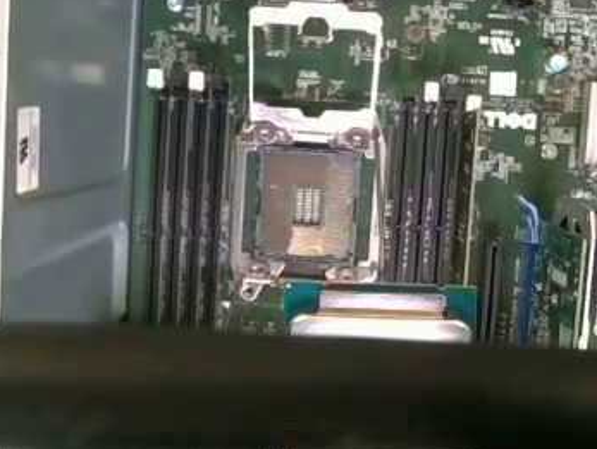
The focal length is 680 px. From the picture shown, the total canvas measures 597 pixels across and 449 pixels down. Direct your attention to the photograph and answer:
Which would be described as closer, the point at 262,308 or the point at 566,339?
the point at 566,339

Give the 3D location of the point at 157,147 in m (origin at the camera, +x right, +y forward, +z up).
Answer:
(-0.073, 0.353, 0.040)

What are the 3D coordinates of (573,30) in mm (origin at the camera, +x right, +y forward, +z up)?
(139, 330, 98)

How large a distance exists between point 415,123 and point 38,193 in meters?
0.182

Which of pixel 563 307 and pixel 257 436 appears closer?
pixel 257 436

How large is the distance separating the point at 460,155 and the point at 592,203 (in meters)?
0.074

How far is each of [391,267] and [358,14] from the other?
0.420 ft

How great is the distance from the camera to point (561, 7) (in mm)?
329

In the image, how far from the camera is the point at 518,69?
33.4 cm

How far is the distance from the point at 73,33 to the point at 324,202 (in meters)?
0.147

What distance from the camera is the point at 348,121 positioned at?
1.100ft

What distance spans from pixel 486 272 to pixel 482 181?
1.83 inches

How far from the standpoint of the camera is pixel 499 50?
13.14 inches

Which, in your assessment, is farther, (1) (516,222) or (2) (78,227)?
(1) (516,222)

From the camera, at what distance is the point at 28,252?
239 millimetres

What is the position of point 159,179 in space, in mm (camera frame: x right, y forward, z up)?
(-72, 353, 24)

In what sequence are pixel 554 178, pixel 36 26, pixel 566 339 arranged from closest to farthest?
1. pixel 36 26
2. pixel 566 339
3. pixel 554 178

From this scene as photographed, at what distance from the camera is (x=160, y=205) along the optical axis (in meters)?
0.355

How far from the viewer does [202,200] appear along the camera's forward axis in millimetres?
353

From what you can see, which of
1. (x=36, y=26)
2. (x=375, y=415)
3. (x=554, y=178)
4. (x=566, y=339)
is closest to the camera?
(x=375, y=415)

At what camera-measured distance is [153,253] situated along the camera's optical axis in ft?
1.178

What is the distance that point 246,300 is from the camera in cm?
36.0

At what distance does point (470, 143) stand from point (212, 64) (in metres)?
0.137
